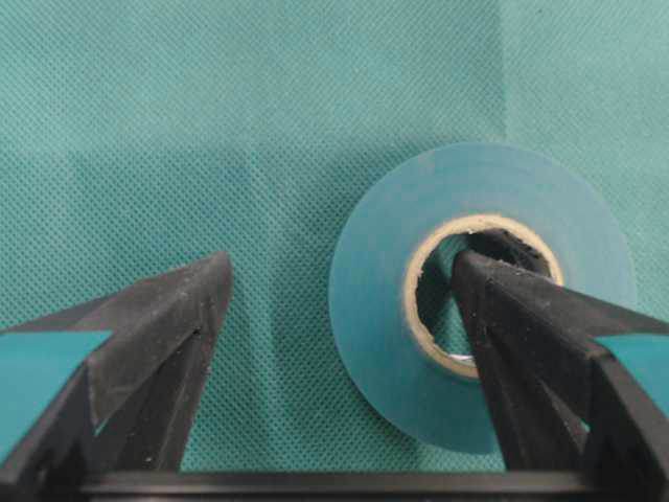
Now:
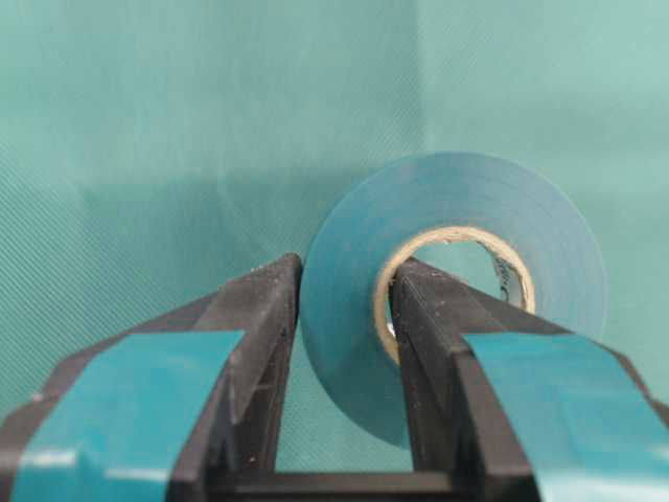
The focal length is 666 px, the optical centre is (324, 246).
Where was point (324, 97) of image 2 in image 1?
[380, 54]
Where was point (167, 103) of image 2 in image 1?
[186, 54]
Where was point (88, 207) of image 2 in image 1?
[82, 180]
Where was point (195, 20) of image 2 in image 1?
out of view
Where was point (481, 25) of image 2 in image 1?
out of view
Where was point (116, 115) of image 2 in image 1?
[121, 67]
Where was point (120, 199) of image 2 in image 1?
[123, 171]
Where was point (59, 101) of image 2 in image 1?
[50, 48]
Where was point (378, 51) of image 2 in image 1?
[448, 1]
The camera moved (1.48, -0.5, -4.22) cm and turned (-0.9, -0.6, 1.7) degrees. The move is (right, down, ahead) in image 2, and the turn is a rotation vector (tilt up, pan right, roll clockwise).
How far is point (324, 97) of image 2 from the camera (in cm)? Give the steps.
Match in image 1: (380, 54)
Lens distortion: small
Without the rotation = (380, 54) rotated by (0.9, 0.6, -1.7) degrees = (381, 41)
Parallax in x = 381 - 324 = 57 px
Pixels from centre = 381 - 324 = 57 px
Depth = (focal length * move right - pixels from centre * move ahead) / parallax = (666 * 1.48 - 57 * (-4.22)) / 57 = (985.68 - (-240.54)) / 57 = 1226.22 / 57 = 21.5 cm
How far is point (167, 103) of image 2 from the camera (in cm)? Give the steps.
Match in image 1: (186, 54)
Lens distortion: small
Without the rotation = (186, 54) rotated by (0.9, 0.6, -1.7) degrees = (187, 47)
Parallax in y = 47 - 103 = -56 px
Pixels from centre = 47 - 246 = -199 px
Depth = (focal length * move down - pixels from centre * move ahead) / parallax = (666 * (-0.5) - (-199) * (-4.22)) / (-56) = (-333 - 839.78) / (-56) = -1172.78 / (-56) = 20.9 cm
